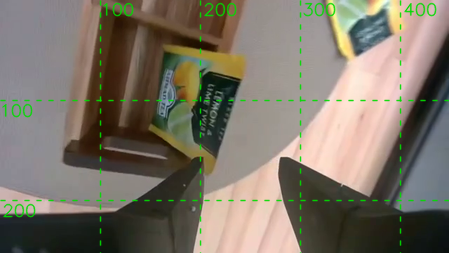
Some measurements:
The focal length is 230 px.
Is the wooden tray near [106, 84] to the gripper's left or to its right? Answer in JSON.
{"value": "left"}
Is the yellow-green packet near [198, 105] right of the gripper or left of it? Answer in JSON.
{"value": "left"}
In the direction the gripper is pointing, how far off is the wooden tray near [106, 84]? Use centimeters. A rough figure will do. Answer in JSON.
{"value_cm": 6}
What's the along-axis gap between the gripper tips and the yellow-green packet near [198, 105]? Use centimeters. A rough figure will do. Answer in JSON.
{"value_cm": 3}
